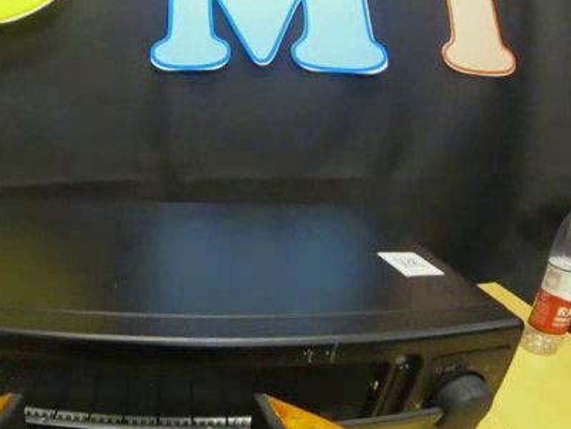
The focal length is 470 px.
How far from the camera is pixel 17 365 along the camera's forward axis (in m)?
0.155

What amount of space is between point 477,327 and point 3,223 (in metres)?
0.300

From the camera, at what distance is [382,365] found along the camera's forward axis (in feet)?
0.636

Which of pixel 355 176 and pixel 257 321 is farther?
pixel 355 176

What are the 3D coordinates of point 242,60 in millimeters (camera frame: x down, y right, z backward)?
(-257, -52, -651)

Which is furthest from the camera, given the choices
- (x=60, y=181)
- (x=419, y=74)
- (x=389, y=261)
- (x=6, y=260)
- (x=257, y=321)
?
(x=419, y=74)

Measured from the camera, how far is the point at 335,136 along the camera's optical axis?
707 millimetres

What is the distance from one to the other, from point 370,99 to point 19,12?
55.4 centimetres

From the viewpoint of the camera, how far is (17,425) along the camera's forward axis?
112mm

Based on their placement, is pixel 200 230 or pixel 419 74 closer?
pixel 200 230

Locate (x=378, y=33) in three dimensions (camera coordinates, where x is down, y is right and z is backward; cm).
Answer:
(-32.6, 16.7, -69.6)

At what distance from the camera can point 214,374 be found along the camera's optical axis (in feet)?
0.569

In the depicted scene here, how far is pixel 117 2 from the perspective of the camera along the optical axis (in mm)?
586

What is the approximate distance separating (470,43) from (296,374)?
0.778m

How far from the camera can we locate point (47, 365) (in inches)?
6.18

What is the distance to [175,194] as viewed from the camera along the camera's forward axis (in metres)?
0.661

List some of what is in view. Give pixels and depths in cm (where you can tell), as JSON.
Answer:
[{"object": "wire rack", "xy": [138, 419]}, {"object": "black toaster oven", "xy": [181, 280], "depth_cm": 22.1}, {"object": "red label", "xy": [563, 272]}]

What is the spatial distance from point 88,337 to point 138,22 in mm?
593
